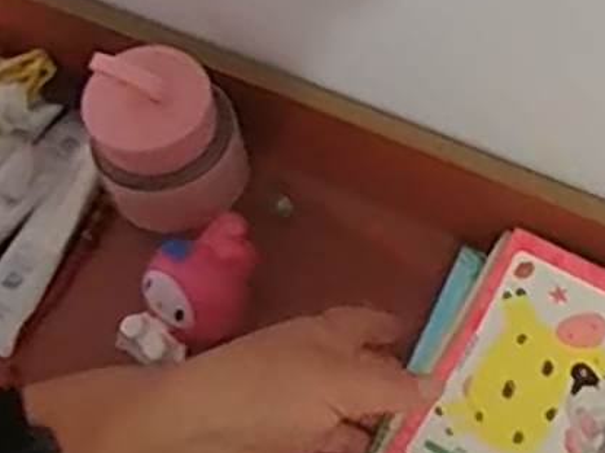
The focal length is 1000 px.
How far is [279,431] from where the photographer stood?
0.412 meters

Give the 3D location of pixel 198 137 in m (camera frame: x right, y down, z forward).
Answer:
(-0.052, -0.045, 0.517)

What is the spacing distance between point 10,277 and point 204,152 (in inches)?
5.50

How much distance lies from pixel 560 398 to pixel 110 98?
10.54 inches

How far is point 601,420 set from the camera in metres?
0.467

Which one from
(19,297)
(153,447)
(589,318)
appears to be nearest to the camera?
(153,447)

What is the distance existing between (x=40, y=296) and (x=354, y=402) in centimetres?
23.4

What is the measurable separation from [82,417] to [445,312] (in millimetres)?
204

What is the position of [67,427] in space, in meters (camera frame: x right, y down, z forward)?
(-0.090, 0.078, 0.397)

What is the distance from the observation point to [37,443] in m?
0.387

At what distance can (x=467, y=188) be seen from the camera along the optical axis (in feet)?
1.890

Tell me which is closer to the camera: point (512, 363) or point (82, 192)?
point (512, 363)

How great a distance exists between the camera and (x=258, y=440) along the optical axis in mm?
413

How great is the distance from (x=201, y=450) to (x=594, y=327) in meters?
0.204

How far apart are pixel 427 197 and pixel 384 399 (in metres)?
0.186

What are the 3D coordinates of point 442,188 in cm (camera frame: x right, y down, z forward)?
(8.2, -2.2, 58.1)

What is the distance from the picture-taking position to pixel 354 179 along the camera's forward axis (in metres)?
0.596

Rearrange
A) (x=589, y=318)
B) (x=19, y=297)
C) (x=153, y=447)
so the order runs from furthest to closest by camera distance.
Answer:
(x=19, y=297) > (x=589, y=318) > (x=153, y=447)

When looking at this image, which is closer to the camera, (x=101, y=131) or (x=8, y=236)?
(x=101, y=131)

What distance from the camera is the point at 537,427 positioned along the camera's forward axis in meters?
0.478

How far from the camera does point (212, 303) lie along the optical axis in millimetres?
528

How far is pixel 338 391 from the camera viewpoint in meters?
0.417

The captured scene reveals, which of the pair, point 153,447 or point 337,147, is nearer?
point 153,447
